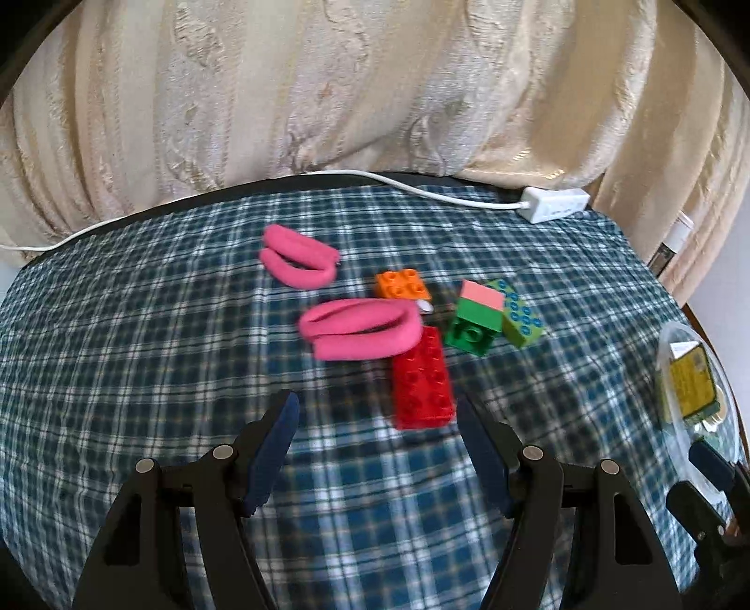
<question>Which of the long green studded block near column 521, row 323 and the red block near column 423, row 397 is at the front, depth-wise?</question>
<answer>The red block</answer>
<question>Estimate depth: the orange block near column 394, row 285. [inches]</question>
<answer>8 in</answer>
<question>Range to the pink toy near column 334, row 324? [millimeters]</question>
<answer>171 mm</answer>
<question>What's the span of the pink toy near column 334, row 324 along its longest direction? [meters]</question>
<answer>0.08 m</answer>
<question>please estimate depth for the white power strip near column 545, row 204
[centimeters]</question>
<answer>32 cm</answer>
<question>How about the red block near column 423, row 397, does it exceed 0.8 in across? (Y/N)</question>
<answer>Y</answer>
